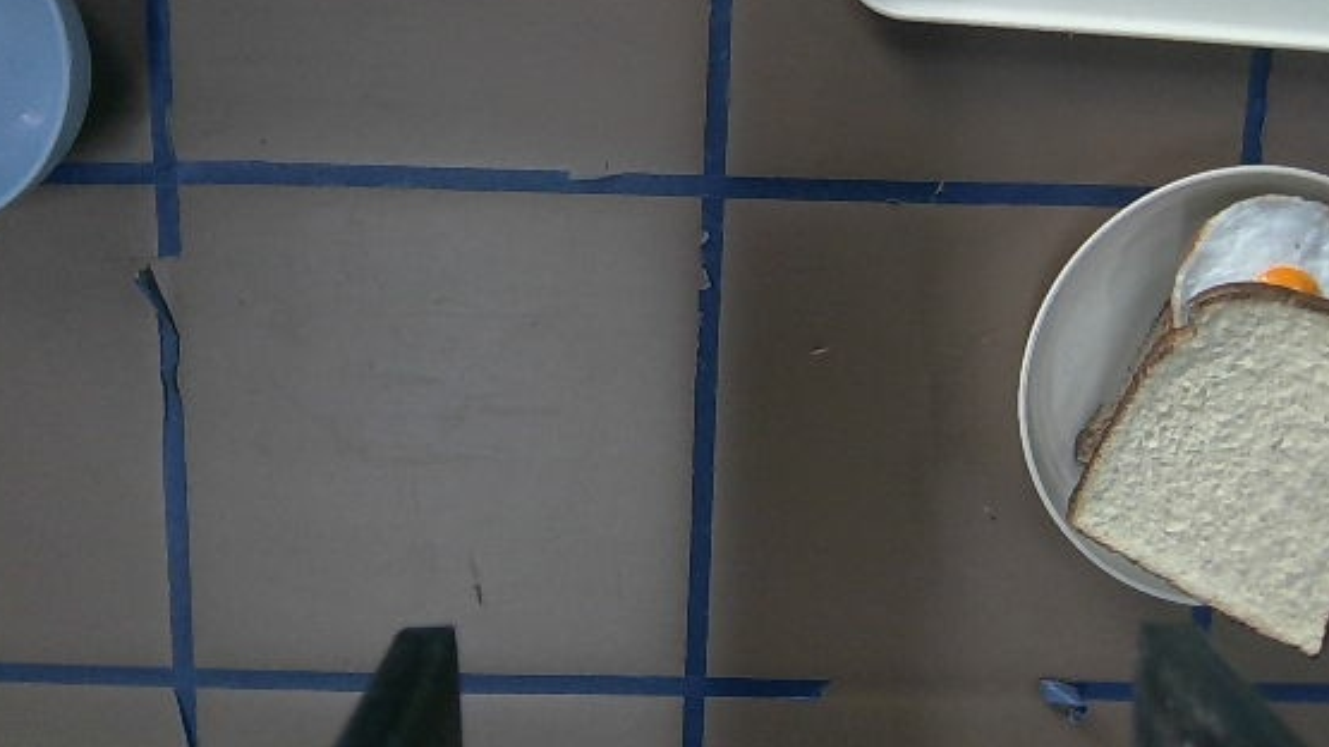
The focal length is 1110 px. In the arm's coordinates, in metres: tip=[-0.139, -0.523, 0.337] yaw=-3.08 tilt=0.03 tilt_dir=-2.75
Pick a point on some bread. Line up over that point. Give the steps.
Bread: at (1255, 432)
Going straight down, the gripper lands at: (709, 306)
Gap right in the picture ~ 0.229 m
Gap up in the picture ~ -0.054 m
Picture right, in the arm's axes = (cos(yaw), sin(yaw)) = (cos(-3.08), sin(-3.08)) = (-0.998, -0.062)
Picture up, in the arm's axes = (-sin(yaw), cos(yaw)) = (0.062, -0.998)
Move = gap right * picture right + gap up * picture up = 0.229 * (-0.998, -0.062) + (-0.054) * (0.062, -0.998) = (-0.232, 0.040) m
Target = tip + move = (-0.139, -0.523) + (-0.232, 0.040) = (-0.371, -0.483) m
Distance to move = sqrt((-0.232)**2 + 0.040**2) = 0.235 m
Lined up before the move (within 0.02 m)? 0.235 >= 0.02, so no
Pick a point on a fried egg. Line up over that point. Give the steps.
Fried egg: at (1287, 240)
Going straight down, the gripper lands at: (709, 306)
Gap right in the picture ~ 0.248 m
Gap up in the picture ~ 0.026 m
Picture right, in the arm's axes = (cos(yaw), sin(yaw)) = (cos(-3.08), sin(-3.08)) = (-0.998, -0.062)
Picture up, in the arm's axes = (-sin(yaw), cos(yaw)) = (0.062, -0.998)
Move = gap right * picture right + gap up * picture up = 0.248 * (-0.998, -0.062) + 0.026 * (0.062, -0.998) = (-0.246, -0.041) m
Target = tip + move = (-0.139, -0.523) + (-0.246, -0.041) = (-0.385, -0.564) m
Distance to move = sqrt((-0.246)**2 + (-0.041)**2) = 0.249 m
Lined up before the move (within 0.02 m)? 0.249 >= 0.02, so no
